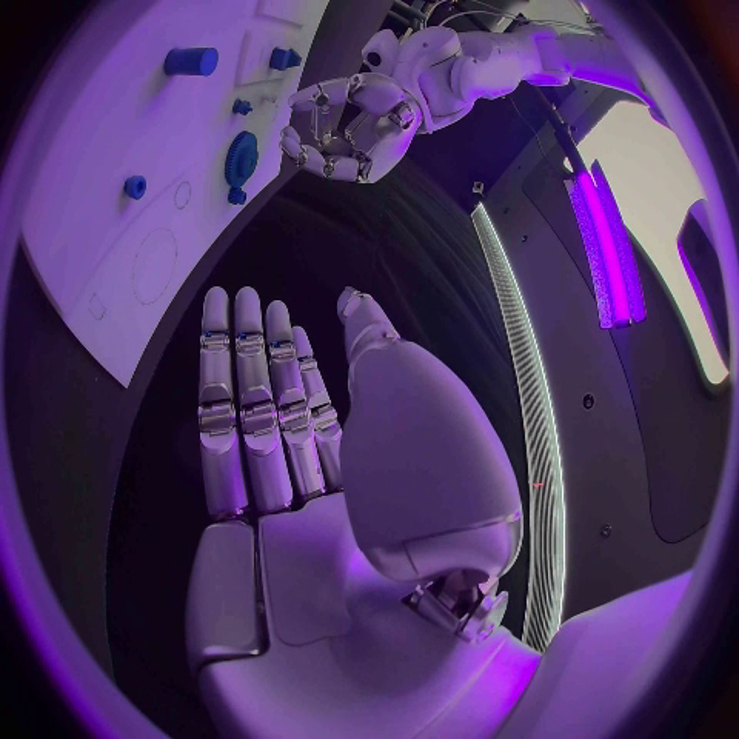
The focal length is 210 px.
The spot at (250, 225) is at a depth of 0.334 m.
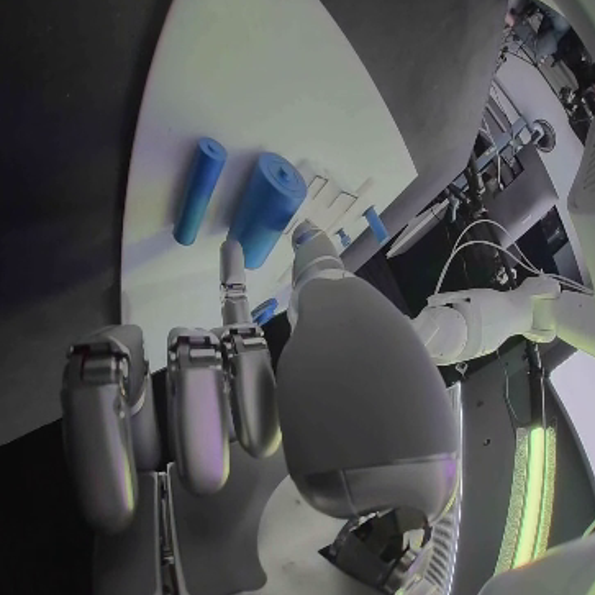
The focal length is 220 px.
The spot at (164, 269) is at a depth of 0.140 m.
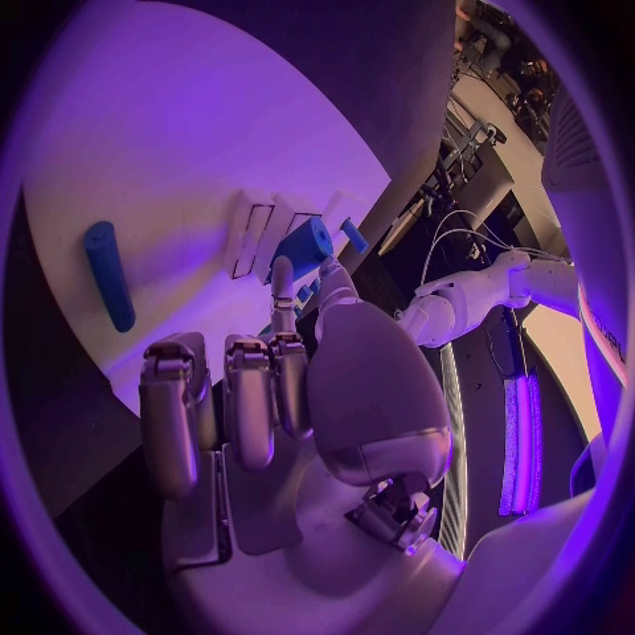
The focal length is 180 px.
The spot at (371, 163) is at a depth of 0.172 m.
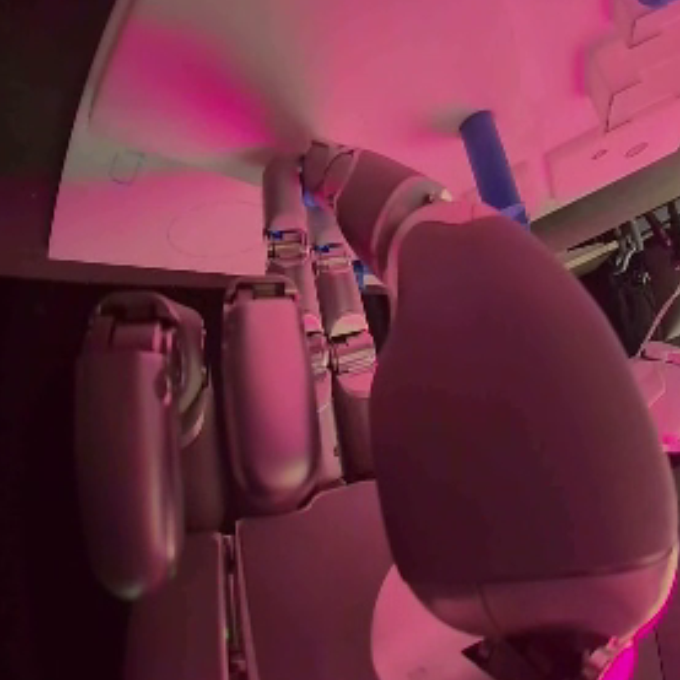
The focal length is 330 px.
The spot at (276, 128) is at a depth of 0.117 m.
